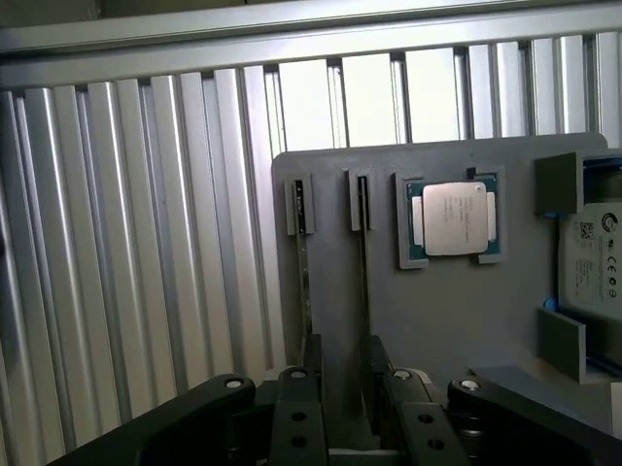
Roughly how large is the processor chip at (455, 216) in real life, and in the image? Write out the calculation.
Real size ≈ 4.2 cm
Opposite edges: (454, 182), (457, 254)
Apparent size = √((457 − 454)² + (254 − 182)²) = 72 px
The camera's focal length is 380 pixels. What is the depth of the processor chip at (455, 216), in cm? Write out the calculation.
Depth = focal length × real size ÷ apparent size = 380 × 4.2 ÷ 72 = 22.2 cm
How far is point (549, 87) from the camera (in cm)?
23.9
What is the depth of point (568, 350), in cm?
21.2
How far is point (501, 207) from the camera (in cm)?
22.4
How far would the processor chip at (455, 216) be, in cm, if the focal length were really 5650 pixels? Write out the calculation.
Depth = focal length × real size ÷ apparent size = 5650 × 4.2 ÷ 72 = 329.6 cm
